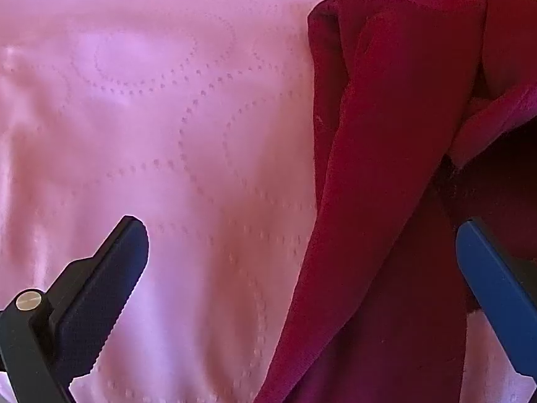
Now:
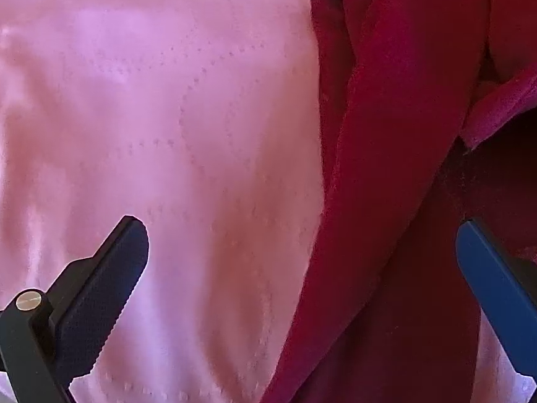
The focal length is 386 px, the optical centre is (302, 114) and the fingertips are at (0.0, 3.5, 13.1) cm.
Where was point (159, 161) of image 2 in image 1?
[159, 179]
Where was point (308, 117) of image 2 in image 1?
[303, 137]
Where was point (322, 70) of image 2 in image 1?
[317, 91]
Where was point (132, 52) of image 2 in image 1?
[133, 75]
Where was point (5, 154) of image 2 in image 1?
[11, 173]
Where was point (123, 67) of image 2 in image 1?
[125, 89]
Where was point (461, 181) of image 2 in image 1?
[452, 196]
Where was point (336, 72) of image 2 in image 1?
[330, 92]
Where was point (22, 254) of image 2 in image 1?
[28, 269]
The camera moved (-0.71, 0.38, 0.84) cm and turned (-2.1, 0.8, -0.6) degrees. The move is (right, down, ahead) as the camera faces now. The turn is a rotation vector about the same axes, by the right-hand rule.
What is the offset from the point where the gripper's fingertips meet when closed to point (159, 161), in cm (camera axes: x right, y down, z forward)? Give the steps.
Match in image 1: (159, 179)
Lens distortion: small
Without the rotation = (159, 179) rotated by (2.1, -0.8, 0.6) degrees = (153, 163)
Shift in x = 153 - 159 = -6 px, too small to triangulate
Estimated depth ~ 22.3 cm
Right of the camera ~ -8.7 cm
Down from the camera ~ 2.8 cm
Offset = (right, down, depth) - fingertips = (-8.7, 2.8, 22.3) - (0.0, 3.5, 13.1) = (-8.7, -0.7, 9.2) cm
Between the fingers? no
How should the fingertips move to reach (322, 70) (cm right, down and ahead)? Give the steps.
Match in image 1: (317, 91)
Lens distortion: small
Without the rotation = (317, 91) rotated by (2.1, -0.8, 0.6) degrees = (312, 77)
Shift in x = 312 - 322 = -10 px
Pixels from centre = 312 - 302 = 10 px
Depth = (focal length * move right - pixels from centre * move ahead) / shift = (386 * (-0.71) - 10 * 0.84) / (-10) = (-274.06 - 8.4) / (-10) = -282.46 / (-10) = 28.2 cm
Right of the camera = (x - centre x) * depth / focal length = (322 - 302) * 28.2 / 386 = 1.5 cm
Down from the camera = (y - centre y) * depth / focal length = (70 - 114) * 28.2 / 386 = -3.2 cm
Offset = (right, down, depth) - fingertips = (1.5, -3.2, 28.2) - (0.0, 3.5, 13.1) = (1.5, -6.7, 15.1) cm
Between the fingers? no
